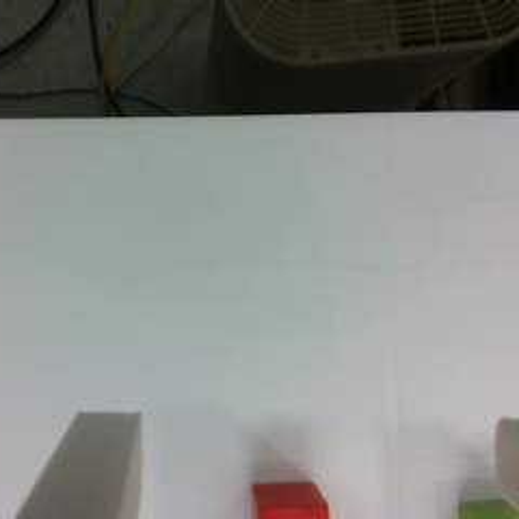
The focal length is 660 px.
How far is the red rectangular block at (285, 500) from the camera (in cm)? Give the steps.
Actual span: about 2.9 cm
Edges: (254, 500), (325, 500)
Span in the image = 325 - 254 = 71 px
Depth = focal length * actual span / span in the image = 660 * 2.9 / 71 = 27.0 cm
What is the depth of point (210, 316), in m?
0.29
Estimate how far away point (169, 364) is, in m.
0.29
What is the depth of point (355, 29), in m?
0.80
